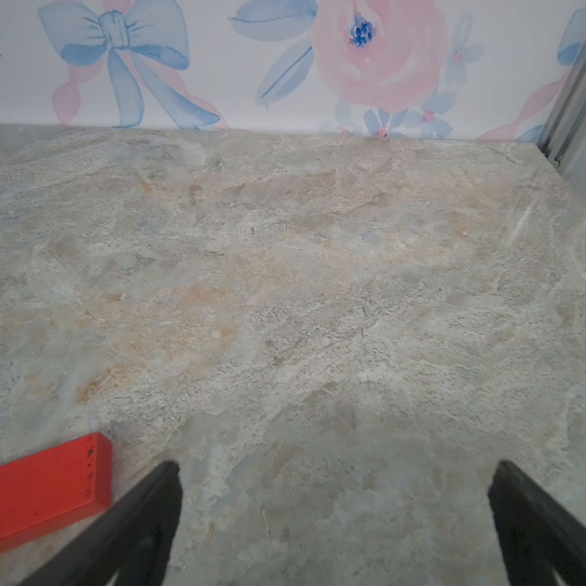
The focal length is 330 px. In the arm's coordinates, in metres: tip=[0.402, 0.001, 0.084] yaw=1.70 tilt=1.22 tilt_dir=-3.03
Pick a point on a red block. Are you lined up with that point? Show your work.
Red block: pixel (19, 502)
Spot straight below the gripper: (332, 531)
Offset right in the image: about -0.134 m
Offset up in the image: about 0.004 m
Image right, in the arm's axes = (cos(yaw), sin(yaw)) = (cos(1.70), sin(1.70)) = (-0.129, 0.992)
Image up, in the arm's axes = (-sin(yaw), cos(yaw)) = (-0.992, -0.129)
Move = offset right * image right + offset up * image up = -0.134 * (-0.129, 0.992) + 0.004 * (-0.992, -0.129) = (0.013, -0.133) m
Target = tip + move = (0.402, 0.001) + (0.013, -0.133) = (0.415, -0.132) m
Distance to move = sqrt(0.013^2 + (-0.133)^2) = 0.134 m
Lined up (within 0.02 m)? 0.134 >= 0.02, so no
